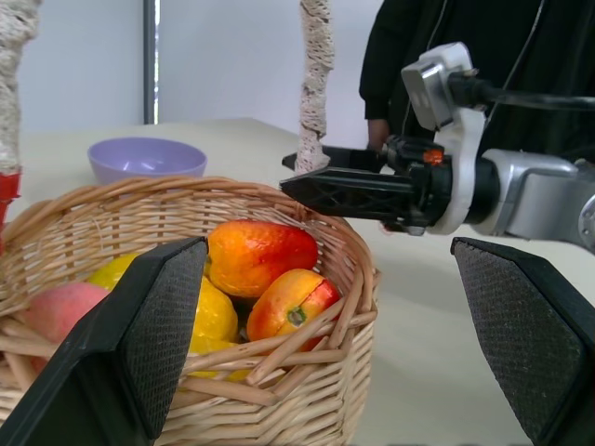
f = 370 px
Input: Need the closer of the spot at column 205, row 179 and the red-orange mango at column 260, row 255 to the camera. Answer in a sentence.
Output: The nearer to the camera, of the spot at column 205, row 179 and the red-orange mango at column 260, row 255, is the red-orange mango at column 260, row 255.
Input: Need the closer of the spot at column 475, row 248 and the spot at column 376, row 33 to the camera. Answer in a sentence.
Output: The nearer to the camera, of the spot at column 475, row 248 and the spot at column 376, row 33, is the spot at column 475, row 248.
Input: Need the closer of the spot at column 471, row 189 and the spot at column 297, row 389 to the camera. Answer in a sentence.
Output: The nearer to the camera, of the spot at column 471, row 189 and the spot at column 297, row 389, is the spot at column 297, row 389.
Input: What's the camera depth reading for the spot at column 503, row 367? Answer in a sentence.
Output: From where the picture was taken, the spot at column 503, row 367 is about 7.8 centimetres away.
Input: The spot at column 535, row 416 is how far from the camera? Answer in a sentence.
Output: The camera is separated from the spot at column 535, row 416 by 6.7 centimetres.
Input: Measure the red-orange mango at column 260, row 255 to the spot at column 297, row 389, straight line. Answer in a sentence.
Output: Measured point to point, the red-orange mango at column 260, row 255 and the spot at column 297, row 389 are 10.9 centimetres apart.
